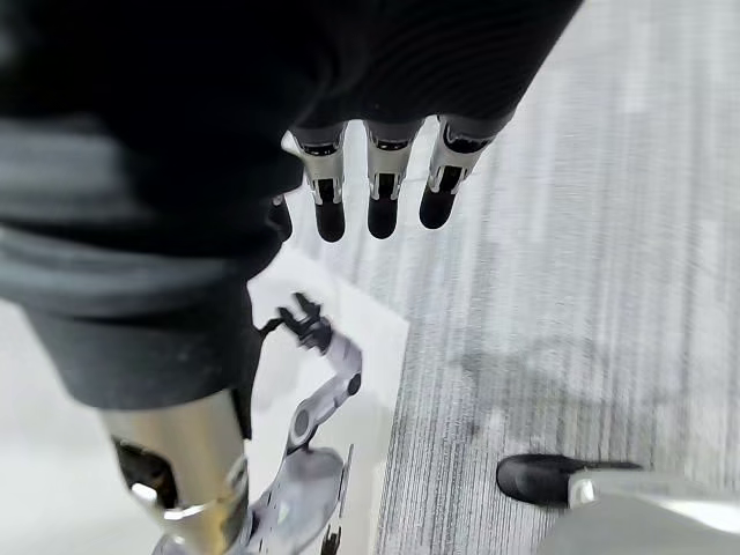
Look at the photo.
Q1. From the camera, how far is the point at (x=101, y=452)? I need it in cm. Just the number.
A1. 18.4

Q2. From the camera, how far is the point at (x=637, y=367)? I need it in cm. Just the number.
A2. 48.2

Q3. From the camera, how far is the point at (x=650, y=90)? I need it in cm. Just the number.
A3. 52.8

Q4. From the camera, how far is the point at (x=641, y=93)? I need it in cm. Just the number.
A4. 53.2

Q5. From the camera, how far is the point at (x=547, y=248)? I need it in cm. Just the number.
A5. 54.8

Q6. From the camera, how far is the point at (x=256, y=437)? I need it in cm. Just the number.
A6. 29.0

